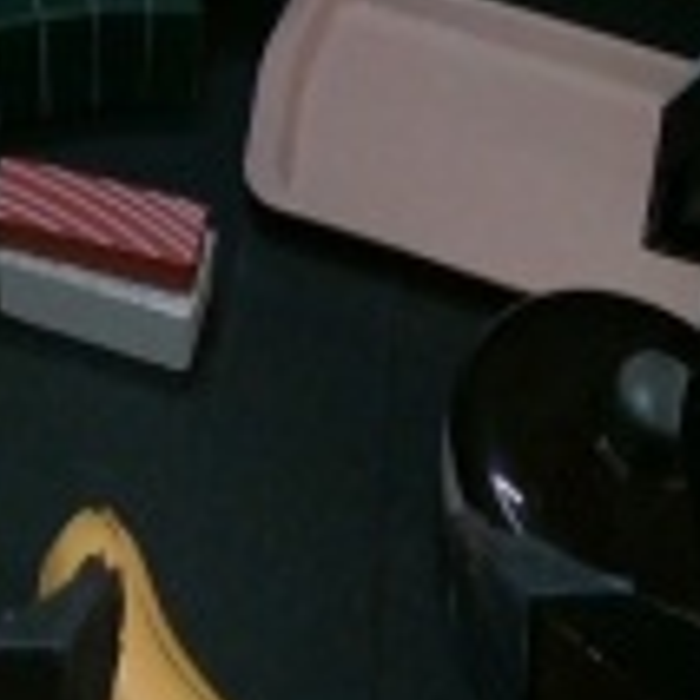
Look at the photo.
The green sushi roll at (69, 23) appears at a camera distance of 16.1 inches.
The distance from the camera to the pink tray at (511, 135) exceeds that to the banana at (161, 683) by 8.6 inches.
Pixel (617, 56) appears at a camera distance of 20.5 inches.
